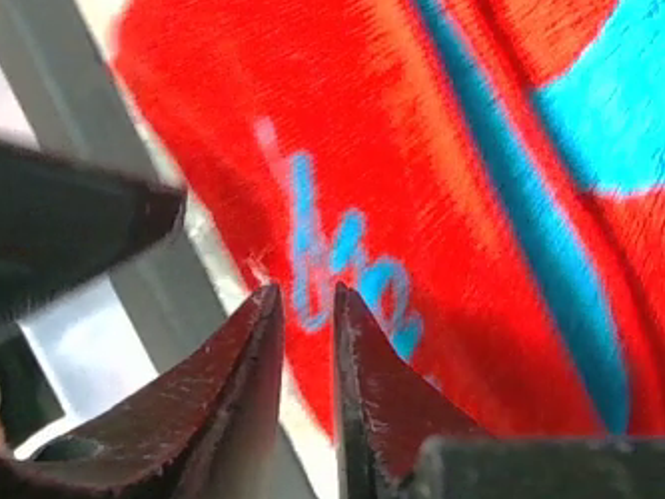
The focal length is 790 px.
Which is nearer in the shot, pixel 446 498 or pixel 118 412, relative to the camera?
pixel 446 498

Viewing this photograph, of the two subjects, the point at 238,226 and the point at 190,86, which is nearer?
the point at 190,86

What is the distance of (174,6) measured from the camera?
159 millimetres

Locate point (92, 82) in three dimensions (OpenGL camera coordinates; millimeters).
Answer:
(-93, 65, -300)

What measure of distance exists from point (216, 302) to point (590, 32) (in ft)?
0.70

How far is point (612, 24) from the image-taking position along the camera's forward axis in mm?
106

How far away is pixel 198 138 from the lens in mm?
185

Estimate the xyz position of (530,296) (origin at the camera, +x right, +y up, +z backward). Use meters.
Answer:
(0.033, -0.008, -0.131)

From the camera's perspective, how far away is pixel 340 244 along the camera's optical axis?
0.550ft

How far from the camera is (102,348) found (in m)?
0.48

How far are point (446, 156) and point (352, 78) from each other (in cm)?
2.3

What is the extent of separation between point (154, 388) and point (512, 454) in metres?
0.07

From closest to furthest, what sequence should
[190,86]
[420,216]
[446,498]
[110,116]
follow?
[446,498] < [420,216] < [190,86] < [110,116]

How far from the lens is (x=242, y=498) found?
98 millimetres

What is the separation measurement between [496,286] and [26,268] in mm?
95

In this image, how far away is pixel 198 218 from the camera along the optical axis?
0.28 metres

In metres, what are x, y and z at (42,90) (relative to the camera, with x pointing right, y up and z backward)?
(-0.128, 0.070, -0.343)

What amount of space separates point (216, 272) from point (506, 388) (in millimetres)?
162

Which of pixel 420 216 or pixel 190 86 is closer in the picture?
pixel 420 216

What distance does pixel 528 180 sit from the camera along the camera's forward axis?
123 millimetres

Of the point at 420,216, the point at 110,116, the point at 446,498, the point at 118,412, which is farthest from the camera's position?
the point at 110,116

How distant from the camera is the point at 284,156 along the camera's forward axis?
164 mm
